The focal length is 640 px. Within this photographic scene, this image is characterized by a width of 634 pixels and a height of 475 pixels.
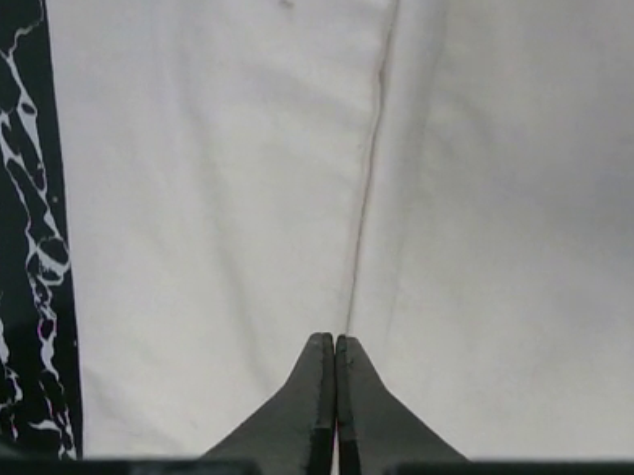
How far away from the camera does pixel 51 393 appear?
0.326 metres

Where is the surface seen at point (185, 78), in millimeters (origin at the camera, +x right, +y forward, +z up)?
(-44, 220, 54)

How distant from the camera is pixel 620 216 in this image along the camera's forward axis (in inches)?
6.77

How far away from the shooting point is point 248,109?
214 millimetres

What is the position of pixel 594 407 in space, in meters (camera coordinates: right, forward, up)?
(0.088, 0.195, -0.054)

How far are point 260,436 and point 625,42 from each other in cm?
13.4

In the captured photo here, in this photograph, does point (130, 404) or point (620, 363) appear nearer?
point (620, 363)

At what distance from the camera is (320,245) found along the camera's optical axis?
22.0 centimetres

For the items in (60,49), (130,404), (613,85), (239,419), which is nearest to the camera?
(613,85)

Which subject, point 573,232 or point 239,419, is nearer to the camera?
point 573,232

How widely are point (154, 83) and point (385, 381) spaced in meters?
0.134

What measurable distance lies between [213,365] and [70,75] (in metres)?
0.126

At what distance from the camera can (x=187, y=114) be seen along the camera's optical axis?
22.5 cm

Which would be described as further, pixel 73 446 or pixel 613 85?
pixel 73 446

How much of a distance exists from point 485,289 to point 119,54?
15.1 centimetres

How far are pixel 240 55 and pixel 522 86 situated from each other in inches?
3.52

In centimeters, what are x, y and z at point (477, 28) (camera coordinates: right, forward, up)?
(4.4, 17.2, 5.6)

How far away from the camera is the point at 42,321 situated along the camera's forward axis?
0.307 m

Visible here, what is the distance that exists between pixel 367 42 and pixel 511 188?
2.35 inches

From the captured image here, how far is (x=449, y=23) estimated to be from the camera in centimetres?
17.5

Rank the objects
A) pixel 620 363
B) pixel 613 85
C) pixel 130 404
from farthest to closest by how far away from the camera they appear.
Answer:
pixel 130 404 > pixel 620 363 > pixel 613 85

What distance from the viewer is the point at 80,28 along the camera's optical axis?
23.3 centimetres

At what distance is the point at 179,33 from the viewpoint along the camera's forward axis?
0.706 feet
